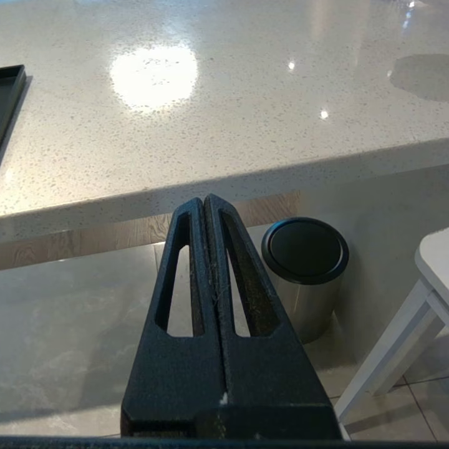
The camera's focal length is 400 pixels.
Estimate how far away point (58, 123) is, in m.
0.482
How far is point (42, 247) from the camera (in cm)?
144.4
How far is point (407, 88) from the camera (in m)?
0.453
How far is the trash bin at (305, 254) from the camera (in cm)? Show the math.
Physical size ≈ 26.4 cm
Edge pixels: (289, 219), (332, 311)
Size in pixels = √((332 − 289)² + (311 − 219)²) = 102 px
Depth = focal length × physical size / size in pixels = 400 × 26.4 / 102 = 103.5 cm
